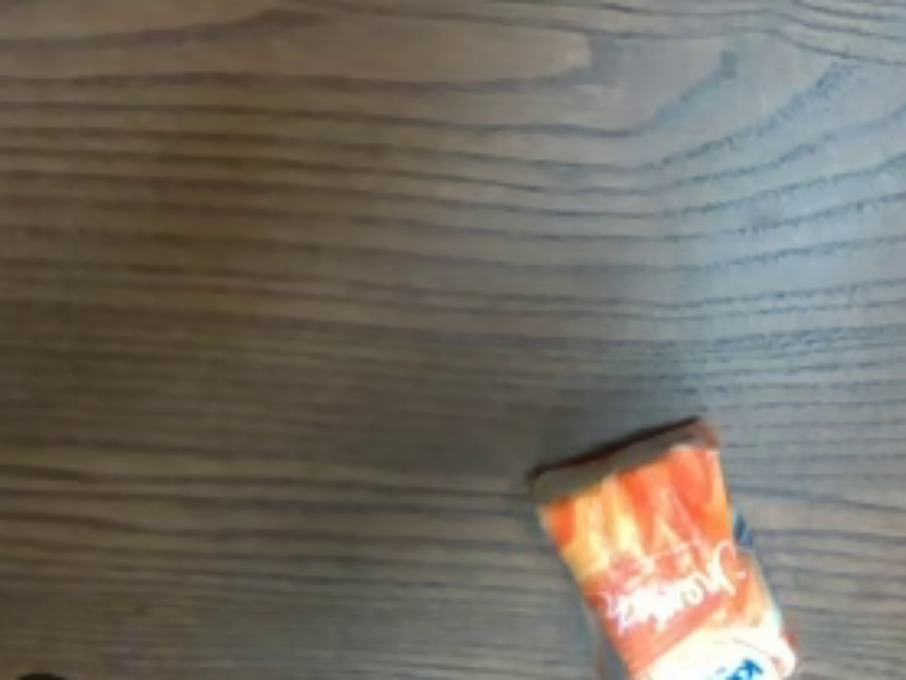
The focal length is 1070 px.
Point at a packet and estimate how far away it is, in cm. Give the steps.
Location: (636, 508)
Endpoints: (591, 607), (750, 549)
Apparent size = √((750 − 591)² + (607 − 549)²) = 169 px
Physical size ≈ 4.4 cm
Depth = focal length × physical size / apparent size = 1070 × 4.4 / 169 = 27.9 cm
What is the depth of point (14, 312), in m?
0.287
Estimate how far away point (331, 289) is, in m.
0.292
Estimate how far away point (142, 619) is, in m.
0.301
